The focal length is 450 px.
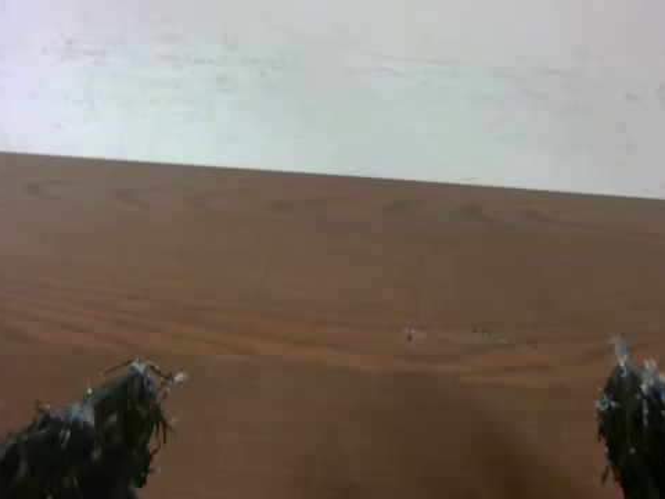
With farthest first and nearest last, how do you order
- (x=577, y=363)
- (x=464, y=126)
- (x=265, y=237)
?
(x=464, y=126) > (x=265, y=237) > (x=577, y=363)

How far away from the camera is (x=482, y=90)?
538mm

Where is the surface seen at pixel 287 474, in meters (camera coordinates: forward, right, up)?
(0.258, -0.025, -0.128)

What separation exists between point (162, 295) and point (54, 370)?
3.79 inches

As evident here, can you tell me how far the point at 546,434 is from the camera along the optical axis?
275 mm

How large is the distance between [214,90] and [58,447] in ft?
1.88

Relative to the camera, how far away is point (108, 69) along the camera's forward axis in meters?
0.59

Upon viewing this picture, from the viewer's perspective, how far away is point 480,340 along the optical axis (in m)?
0.35

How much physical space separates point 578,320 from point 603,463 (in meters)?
0.14

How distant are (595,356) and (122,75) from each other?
62.0 centimetres

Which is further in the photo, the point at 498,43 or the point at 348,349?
the point at 498,43

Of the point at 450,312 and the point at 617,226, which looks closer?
the point at 450,312

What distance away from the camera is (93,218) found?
51.0 cm

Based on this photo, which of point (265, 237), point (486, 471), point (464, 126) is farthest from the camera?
point (464, 126)

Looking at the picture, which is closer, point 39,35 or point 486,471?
point 486,471

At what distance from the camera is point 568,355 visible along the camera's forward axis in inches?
13.12

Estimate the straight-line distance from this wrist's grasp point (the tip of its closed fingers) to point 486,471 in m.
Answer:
0.20

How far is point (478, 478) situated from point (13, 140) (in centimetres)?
73.1

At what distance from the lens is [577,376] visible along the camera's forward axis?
31.6 centimetres

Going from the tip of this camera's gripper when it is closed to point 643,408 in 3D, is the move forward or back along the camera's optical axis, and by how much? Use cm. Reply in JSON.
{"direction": "back", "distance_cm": 2.0}

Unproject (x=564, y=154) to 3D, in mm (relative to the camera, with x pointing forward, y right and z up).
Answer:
(561, 302, 123)

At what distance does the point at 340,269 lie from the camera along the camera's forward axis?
17.03 inches

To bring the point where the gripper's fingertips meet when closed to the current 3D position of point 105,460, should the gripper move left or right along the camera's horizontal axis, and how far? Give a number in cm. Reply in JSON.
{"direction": "left", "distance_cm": 4.9}

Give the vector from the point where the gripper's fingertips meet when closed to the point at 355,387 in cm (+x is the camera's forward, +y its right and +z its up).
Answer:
(21.6, 0.9, -6.1)

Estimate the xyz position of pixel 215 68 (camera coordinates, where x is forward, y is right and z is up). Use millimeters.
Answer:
(573, -145, 226)

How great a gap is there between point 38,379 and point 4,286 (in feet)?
0.44

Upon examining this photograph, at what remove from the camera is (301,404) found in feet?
0.98
